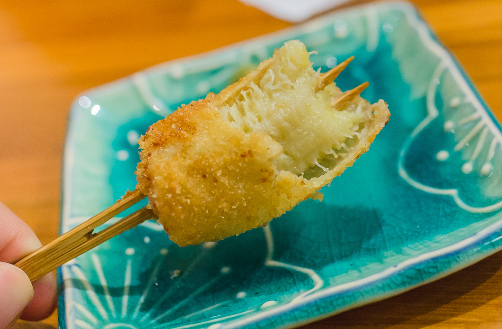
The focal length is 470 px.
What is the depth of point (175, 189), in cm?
12.0
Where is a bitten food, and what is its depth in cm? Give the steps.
Pixel: (252, 148)
Edge pixels: (148, 205), (383, 101)
Size in the image = sqrt((383 - 148)^2 + (205 - 101)^2) = 257 px
Real size: about 6.8 cm
Depth = focal length * real size / size in the image = 470 * 6.8 / 257 = 12.4 cm
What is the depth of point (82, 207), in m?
0.156
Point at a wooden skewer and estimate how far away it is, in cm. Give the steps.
Pixel: (91, 238)
Edge pixels: (28, 273), (353, 58)
Size in the image = sqrt((353 - 28)^2 + (273 - 58)^2) = 390 px
Real size: about 10.5 cm
Depth = focal length * real size / size in the image = 470 * 10.5 / 390 = 12.7 cm
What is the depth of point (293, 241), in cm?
14.7
